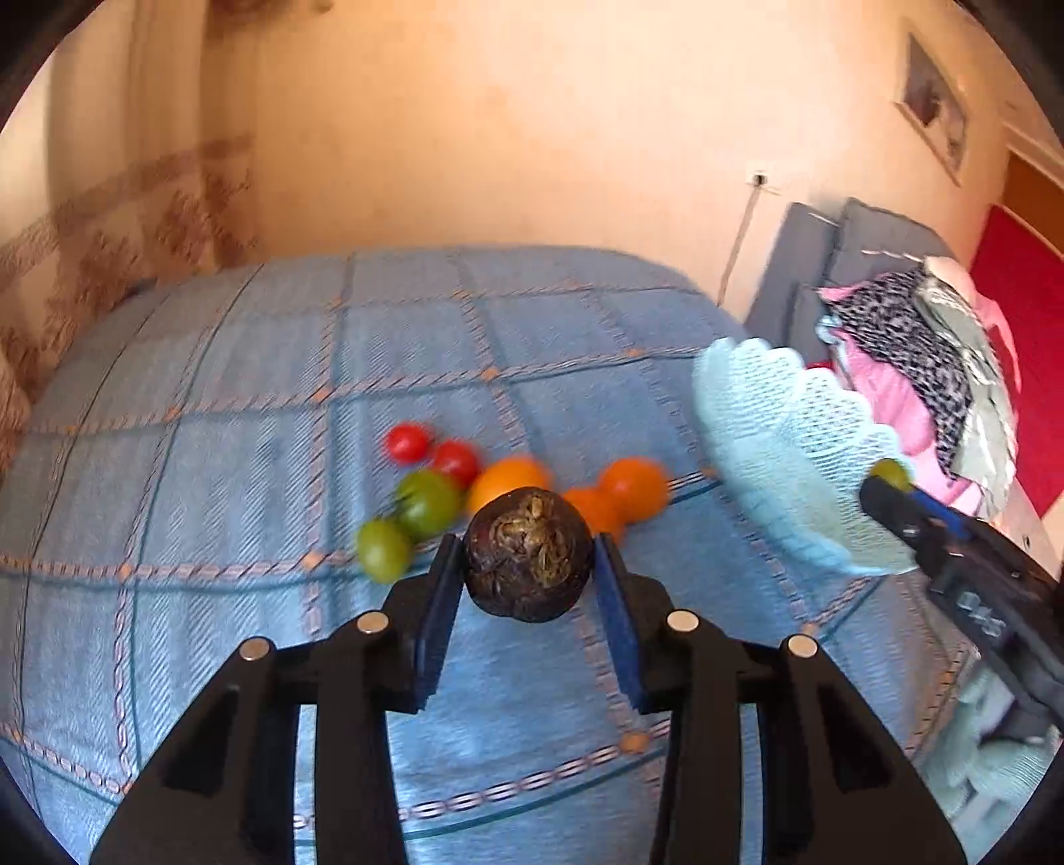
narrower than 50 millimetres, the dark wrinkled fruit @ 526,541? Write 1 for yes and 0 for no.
1

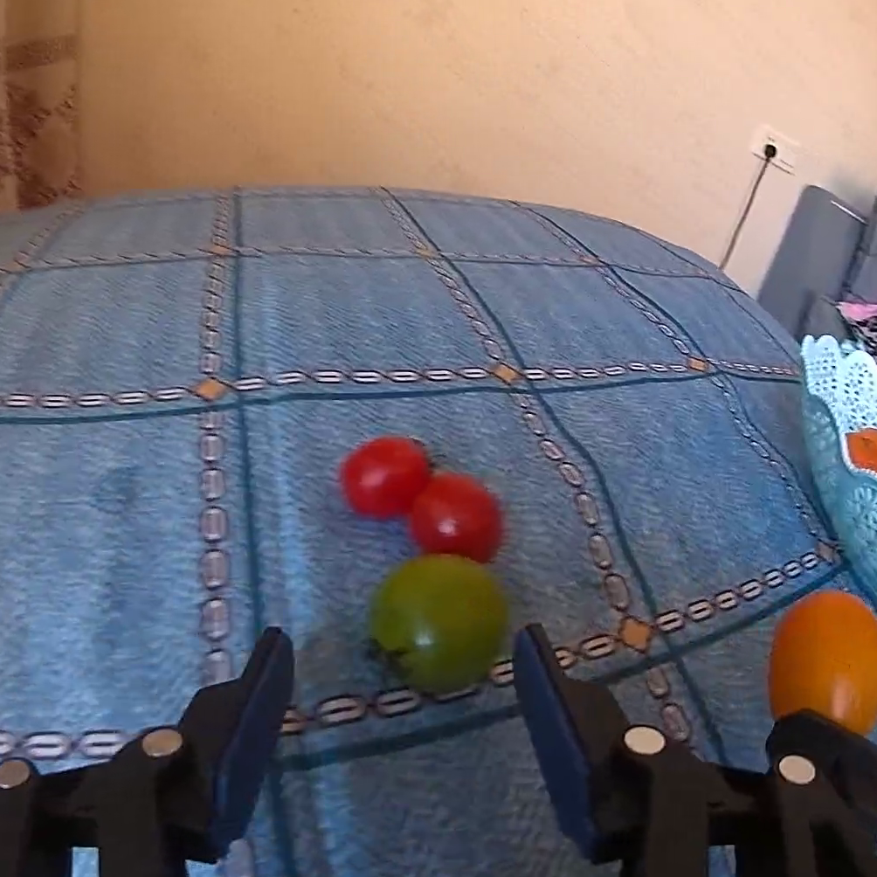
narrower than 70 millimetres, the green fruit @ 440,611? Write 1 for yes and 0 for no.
1

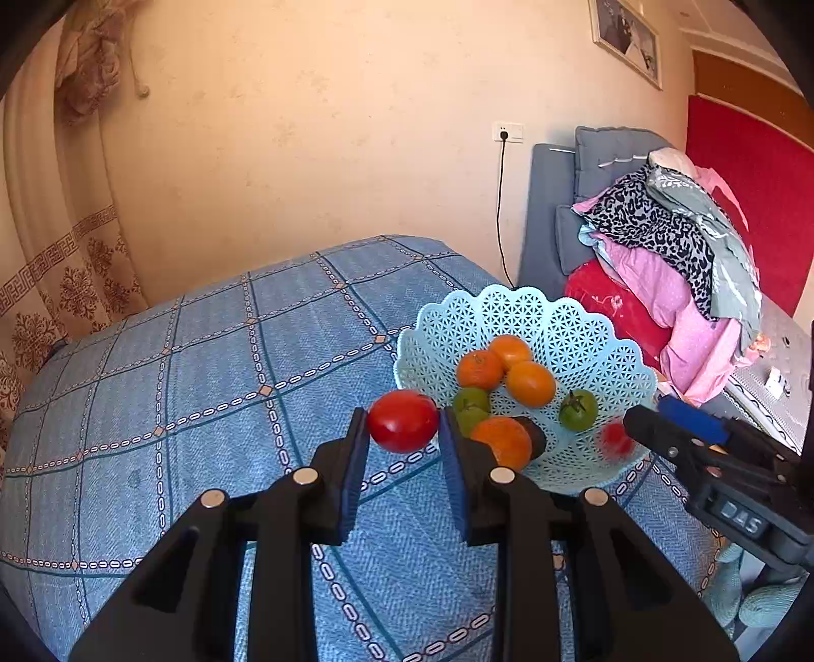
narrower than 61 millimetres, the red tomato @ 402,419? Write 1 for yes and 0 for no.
1

